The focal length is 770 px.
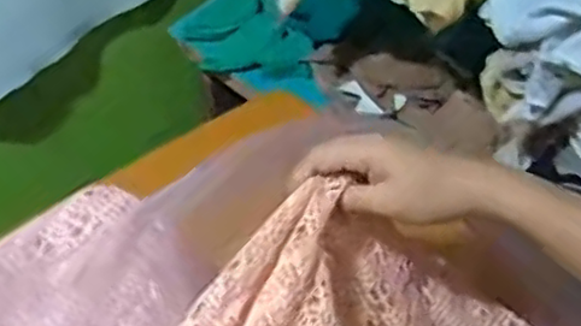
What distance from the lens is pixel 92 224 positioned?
19.79 inches

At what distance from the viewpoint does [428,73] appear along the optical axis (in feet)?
3.311

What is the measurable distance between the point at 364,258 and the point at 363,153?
79 millimetres

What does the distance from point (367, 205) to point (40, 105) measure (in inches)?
34.17

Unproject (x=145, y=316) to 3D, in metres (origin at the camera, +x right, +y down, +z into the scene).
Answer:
(-0.081, 0.088, 0.459)

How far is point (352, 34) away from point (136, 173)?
0.356 metres

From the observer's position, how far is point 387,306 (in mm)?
497

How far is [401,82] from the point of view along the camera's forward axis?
1.022 m

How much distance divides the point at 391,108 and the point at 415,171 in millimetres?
528

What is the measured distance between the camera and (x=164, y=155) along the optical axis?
3.104 ft

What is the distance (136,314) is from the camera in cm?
45.9

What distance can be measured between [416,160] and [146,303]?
6.97 inches

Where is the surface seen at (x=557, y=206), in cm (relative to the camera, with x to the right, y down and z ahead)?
(15.6, 2.6, 43.1)

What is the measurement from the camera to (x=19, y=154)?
48.98 inches

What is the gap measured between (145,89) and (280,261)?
88.5cm

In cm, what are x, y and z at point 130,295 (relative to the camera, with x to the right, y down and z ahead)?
(-9.0, 7.7, 46.6)

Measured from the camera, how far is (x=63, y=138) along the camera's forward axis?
1260 mm

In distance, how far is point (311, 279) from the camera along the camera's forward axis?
1.440 feet
